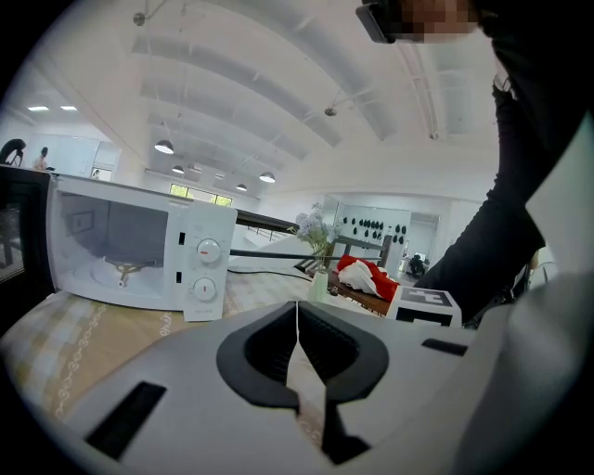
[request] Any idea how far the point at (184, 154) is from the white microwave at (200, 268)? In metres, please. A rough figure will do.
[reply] 6.5
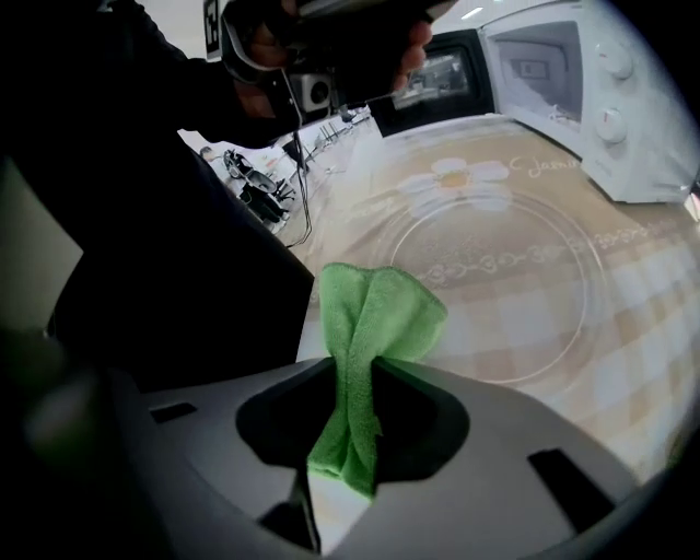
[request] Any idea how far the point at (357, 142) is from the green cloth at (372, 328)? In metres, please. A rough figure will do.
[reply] 0.7
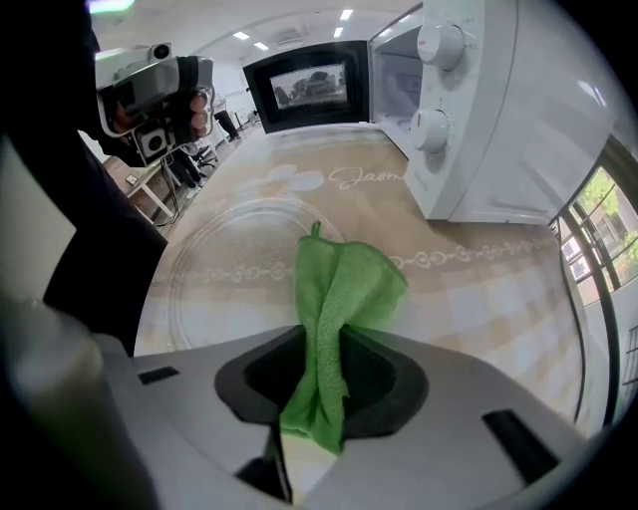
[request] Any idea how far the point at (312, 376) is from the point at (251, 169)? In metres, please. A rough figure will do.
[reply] 0.4
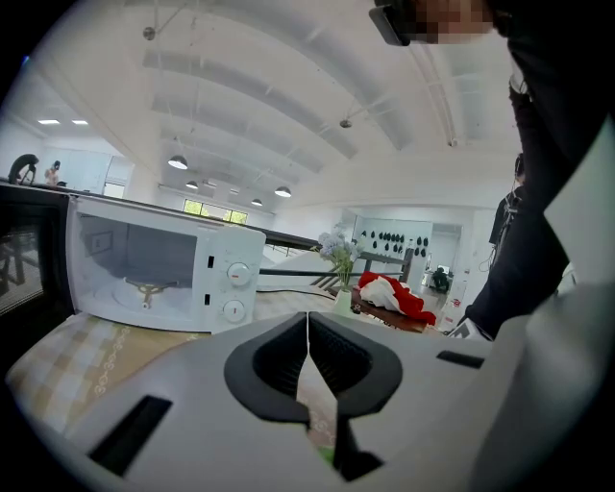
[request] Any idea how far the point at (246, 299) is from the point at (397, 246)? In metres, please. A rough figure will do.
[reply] 5.0
